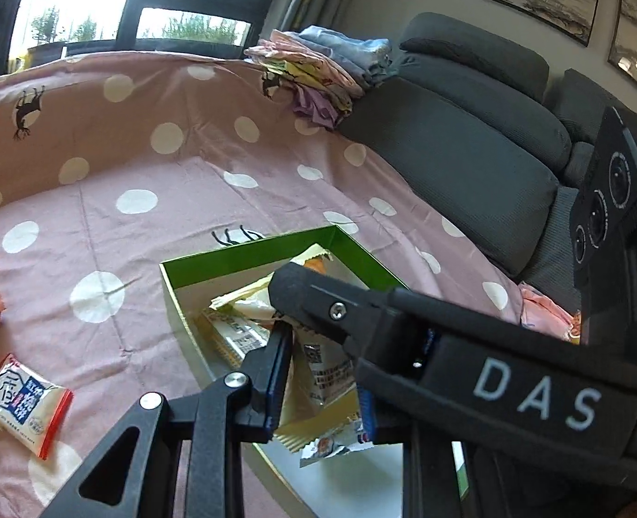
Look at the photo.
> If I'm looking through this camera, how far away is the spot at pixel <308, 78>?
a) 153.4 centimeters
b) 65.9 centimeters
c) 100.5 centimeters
b
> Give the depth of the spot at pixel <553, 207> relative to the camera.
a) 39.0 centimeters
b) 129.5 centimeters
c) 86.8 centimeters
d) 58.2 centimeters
d
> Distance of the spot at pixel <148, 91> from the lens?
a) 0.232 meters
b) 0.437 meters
b
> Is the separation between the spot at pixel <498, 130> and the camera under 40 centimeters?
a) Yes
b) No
b
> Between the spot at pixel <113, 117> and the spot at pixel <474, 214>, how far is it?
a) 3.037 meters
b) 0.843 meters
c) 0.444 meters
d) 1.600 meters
b
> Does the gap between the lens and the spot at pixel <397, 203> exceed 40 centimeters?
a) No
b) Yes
b
